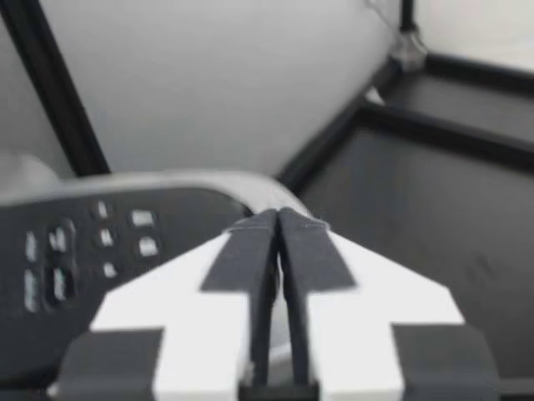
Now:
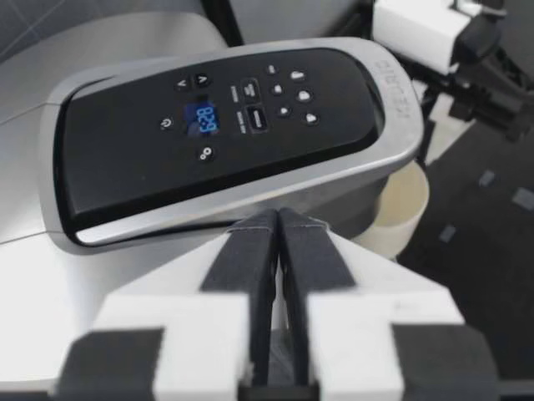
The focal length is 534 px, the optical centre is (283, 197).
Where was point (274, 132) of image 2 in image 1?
[83, 305]
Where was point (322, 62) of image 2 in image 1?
[185, 200]
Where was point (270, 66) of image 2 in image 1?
[102, 205]
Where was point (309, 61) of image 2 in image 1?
[164, 199]
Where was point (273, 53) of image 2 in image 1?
[111, 188]
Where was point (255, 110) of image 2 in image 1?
[58, 269]
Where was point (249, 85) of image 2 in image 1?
[59, 231]
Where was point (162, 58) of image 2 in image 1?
out of view
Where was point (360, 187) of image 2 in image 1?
out of view
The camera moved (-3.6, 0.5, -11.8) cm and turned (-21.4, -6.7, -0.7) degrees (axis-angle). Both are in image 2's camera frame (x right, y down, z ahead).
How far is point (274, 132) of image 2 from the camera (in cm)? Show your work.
In image 1: (83, 305)
Lens distortion: small
Corrected for the turn = (83, 305) rotated by (21.4, 6.7, 0.7) degrees = (153, 101)
Disparity in x = 153 - 274 = -121 px
Pixels from centre = 153 - 283 = -130 px
Depth = (focal length * move right - pixels from centre * move ahead) / disparity = (534 * (-3.6) - (-130) * (-11.8)) / (-121) = (-1922.4 - 1534) / (-121) = -3456.4 / (-121) = 28.6 cm
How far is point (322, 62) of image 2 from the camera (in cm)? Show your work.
In image 1: (185, 200)
Lens distortion: small
Corrected for the turn = (185, 200) rotated by (21.4, 6.7, 0.7) degrees = (246, -8)
Disparity in x = 246 - 322 = -76 px
Pixels from centre = 246 - 283 = -37 px
Depth = (focal length * move right - pixels from centre * move ahead) / disparity = (534 * (-3.6) - (-37) * (-11.8)) / (-76) = (-1922.4 - 436.6) / (-76) = -2359 / (-76) = 31.0 cm
